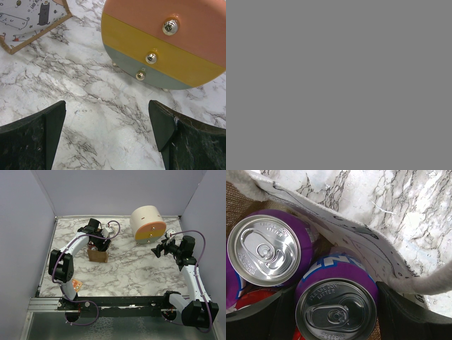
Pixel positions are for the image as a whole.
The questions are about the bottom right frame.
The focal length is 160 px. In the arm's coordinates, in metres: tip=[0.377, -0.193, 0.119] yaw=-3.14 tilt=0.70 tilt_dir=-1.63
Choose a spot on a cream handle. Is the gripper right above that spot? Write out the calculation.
Cream handle: pixel (445, 276)
Where the gripper would land: (338, 285)
Offset right in the image: about 0.042 m
Offset up in the image: about 0.028 m
Image right, in the arm's axes = (cos(yaw), sin(yaw)) = (cos(-3.14), sin(-3.14)) = (-1.000, -0.002)
Image up, in the arm's axes = (-sin(yaw), cos(yaw)) = (0.002, -1.000)
Move = offset right * image right + offset up * image up = 0.042 * (-1.000, -0.002) + 0.028 * (0.002, -1.000) = (-0.042, -0.028) m
Target = tip + move = (0.377, -0.193) + (-0.042, -0.028) = (0.335, -0.221) m
Distance to move = sqrt((-0.042)^2 + (-0.028)^2) = 0.050 m
Lined up (within 0.02 m)? 0.050 >= 0.02, so no
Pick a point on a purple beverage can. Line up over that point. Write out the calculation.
Purple beverage can: pixel (336, 315)
Where the gripper would land: (338, 285)
Offset right in the image: about -0.002 m
Offset up in the image: about -0.004 m
Image right, in the arm's axes = (cos(yaw), sin(yaw)) = (cos(-3.14), sin(-3.14)) = (-1.000, -0.002)
Image up, in the arm's axes = (-sin(yaw), cos(yaw)) = (0.002, -1.000)
Move = offset right * image right + offset up * image up = -0.002 * (-1.000, -0.002) + (-0.004) * (0.002, -1.000) = (0.002, 0.004) m
Target = tip + move = (0.377, -0.193) + (0.002, 0.004) = (0.379, -0.189) m
Distance to move = sqrt(0.002^2 + 0.004^2) = 0.004 m
Lined up before the move (within 0.02 m)? 0.004 < 0.02, so yes
